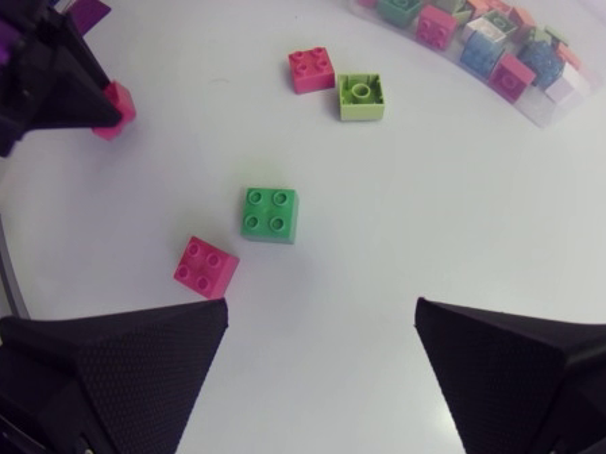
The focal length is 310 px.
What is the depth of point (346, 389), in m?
0.177
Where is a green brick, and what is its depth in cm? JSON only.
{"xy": [270, 216], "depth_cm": 18.7}
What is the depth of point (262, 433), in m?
0.171
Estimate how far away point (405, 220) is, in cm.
20.2
